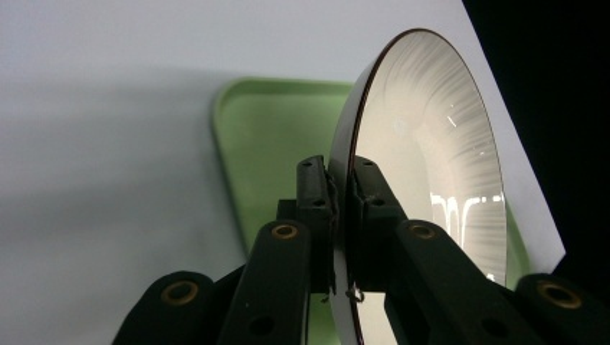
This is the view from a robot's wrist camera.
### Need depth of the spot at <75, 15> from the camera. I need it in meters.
0.171 m, roughly.

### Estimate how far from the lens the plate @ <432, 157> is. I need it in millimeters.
Its depth is about 203 mm.

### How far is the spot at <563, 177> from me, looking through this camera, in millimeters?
About 578 mm from the camera.

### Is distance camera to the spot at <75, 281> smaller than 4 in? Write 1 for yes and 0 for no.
0

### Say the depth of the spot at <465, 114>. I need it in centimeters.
The camera is 19.7 cm from the spot at <465, 114>.

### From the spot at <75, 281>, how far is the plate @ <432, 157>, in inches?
That's roughly 8.1 in.

